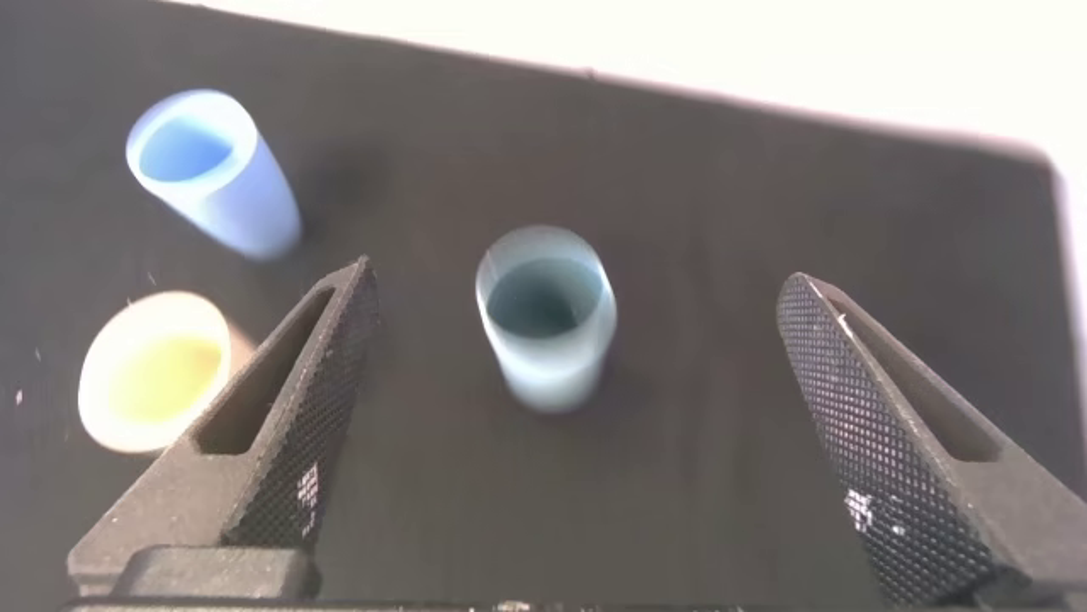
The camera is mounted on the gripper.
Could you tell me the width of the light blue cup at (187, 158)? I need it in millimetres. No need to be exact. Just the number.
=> 78
